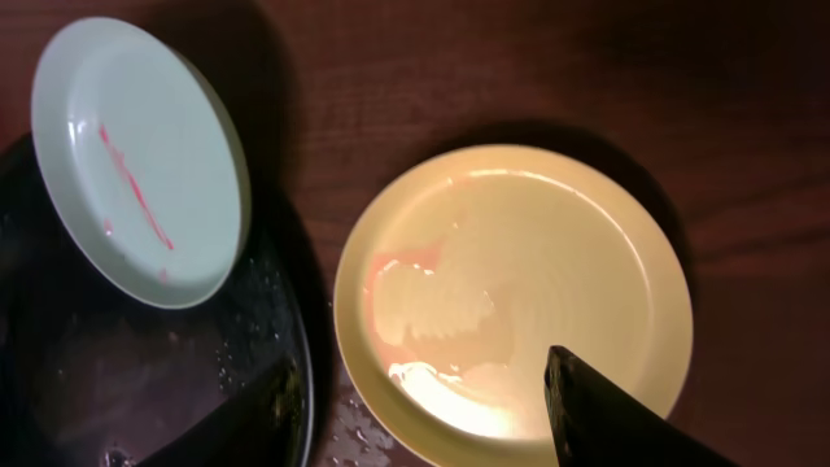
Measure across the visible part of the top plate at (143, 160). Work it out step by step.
Real size ≈ 18.7 cm
Opposite edges: (73, 24), (209, 296)
Apparent size = √((209 − 73)² + (296 − 24)²) = 304 px
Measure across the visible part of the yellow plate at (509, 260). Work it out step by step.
Real size ≈ 18.5 cm
Opposite edges: (350, 376), (663, 236)
Apparent size = √((663 − 350)² + (376 − 236)²) = 343 px
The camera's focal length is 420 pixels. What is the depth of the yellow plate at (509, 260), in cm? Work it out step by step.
Distance from the camera = focal length × real size ÷ apparent size = 420 × 18.5 ÷ 343 = 22.7 cm
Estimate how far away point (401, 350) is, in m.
0.256
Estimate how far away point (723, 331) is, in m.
0.213
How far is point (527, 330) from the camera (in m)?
0.233
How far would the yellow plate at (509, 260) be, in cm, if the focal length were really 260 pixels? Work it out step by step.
Distance from the camera = focal length × real size ÷ apparent size = 260 × 18.5 ÷ 343 = 14.0 cm
